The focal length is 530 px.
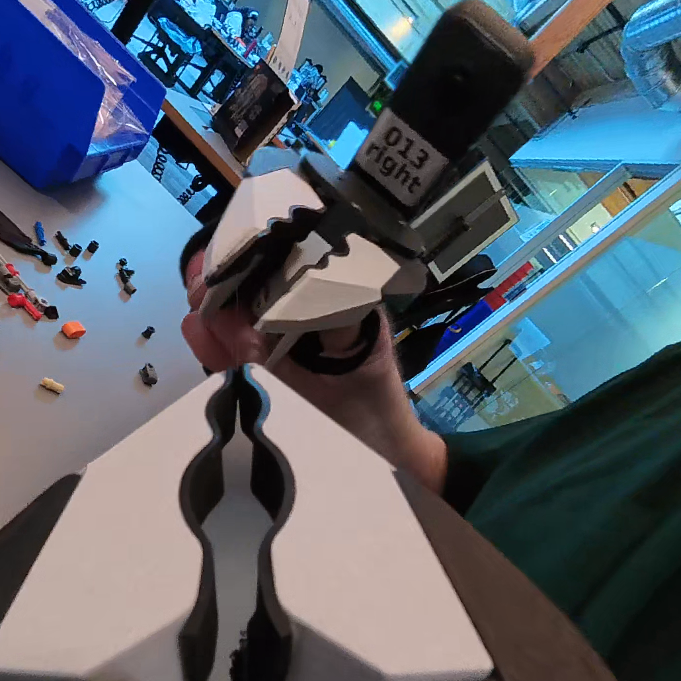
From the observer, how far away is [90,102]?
0.40 meters

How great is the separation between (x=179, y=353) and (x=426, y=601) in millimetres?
378

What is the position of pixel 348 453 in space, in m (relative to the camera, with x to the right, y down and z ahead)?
(0.001, 0.022, 0.099)

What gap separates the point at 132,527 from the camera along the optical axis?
0.245ft

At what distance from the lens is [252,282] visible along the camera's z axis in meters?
0.25

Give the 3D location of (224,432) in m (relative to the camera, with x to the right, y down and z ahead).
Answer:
(-0.028, 0.023, 0.123)

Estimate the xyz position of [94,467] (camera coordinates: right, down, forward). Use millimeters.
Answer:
(-44, 23, 87)

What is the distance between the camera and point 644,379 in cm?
39.4

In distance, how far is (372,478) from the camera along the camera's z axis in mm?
93

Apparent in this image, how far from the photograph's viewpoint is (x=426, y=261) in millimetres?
1922

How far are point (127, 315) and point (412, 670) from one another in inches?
15.07

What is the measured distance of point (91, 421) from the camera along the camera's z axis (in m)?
0.28

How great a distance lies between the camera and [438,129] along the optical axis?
0.27 metres

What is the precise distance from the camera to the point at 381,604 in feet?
0.23
